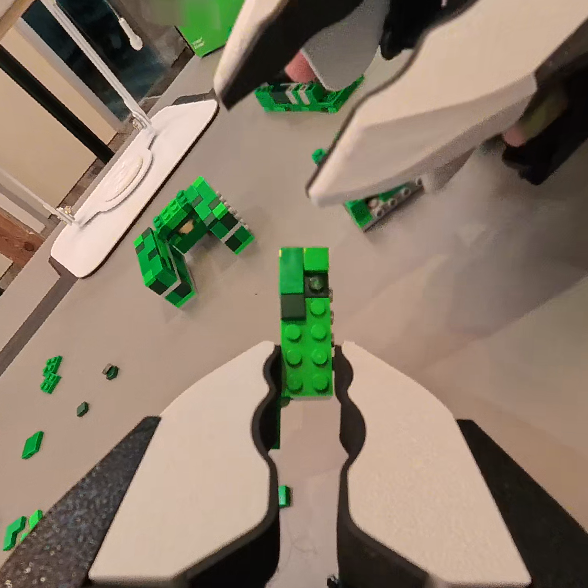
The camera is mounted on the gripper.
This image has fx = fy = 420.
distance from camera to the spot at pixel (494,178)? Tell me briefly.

Along the camera's viewing axis, the spot at pixel (494,178) is 20.2cm out.

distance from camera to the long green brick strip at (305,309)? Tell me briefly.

Along the camera's viewing axis, the long green brick strip at (305,309) is 13.6cm out.

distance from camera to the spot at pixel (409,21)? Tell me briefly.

Along the camera's viewing axis, the spot at pixel (409,21) is 16.3cm out.

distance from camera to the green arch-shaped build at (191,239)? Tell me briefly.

Along the camera's viewing axis, the green arch-shaped build at (191,239) is 31.8cm out.

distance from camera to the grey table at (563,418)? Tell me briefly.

Along the camera's viewing axis, the grey table at (563,418) is 12.4cm out.

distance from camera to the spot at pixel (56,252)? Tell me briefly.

Along the camera's viewing axis, the spot at pixel (56,252) is 50.9cm out.

